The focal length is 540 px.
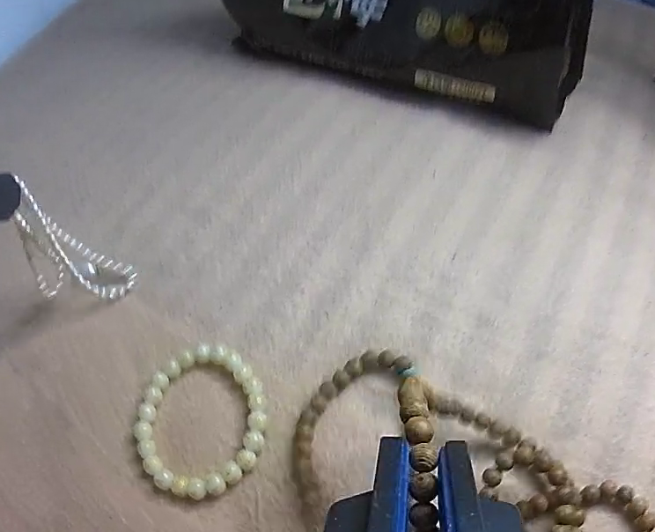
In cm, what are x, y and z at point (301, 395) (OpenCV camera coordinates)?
(-1.0, 4.9, 20.3)

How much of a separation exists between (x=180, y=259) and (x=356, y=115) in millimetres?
127

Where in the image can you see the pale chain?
(75, 254)

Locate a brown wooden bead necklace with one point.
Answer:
(496,475)

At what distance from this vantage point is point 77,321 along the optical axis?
0.244 m

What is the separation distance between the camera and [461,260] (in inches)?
9.02

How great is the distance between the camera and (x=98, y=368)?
8.90 inches

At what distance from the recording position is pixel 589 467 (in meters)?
0.166

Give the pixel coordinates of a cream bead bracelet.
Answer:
(202,421)

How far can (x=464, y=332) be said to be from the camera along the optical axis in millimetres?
208

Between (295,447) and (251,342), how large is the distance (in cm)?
5.0

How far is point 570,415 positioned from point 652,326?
0.057m

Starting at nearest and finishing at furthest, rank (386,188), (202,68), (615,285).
(615,285), (386,188), (202,68)

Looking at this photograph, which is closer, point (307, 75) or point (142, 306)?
point (142, 306)

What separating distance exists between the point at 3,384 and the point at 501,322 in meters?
0.236

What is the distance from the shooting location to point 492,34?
249 millimetres

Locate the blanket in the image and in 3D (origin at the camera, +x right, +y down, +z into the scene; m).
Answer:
(320, 246), at (-0.003, -0.009, 0.245)

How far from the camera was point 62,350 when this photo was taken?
0.235 meters

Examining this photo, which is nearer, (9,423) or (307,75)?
(9,423)

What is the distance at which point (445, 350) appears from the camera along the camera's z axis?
0.671ft

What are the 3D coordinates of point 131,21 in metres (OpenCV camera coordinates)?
(-0.183, -0.221, 0.434)
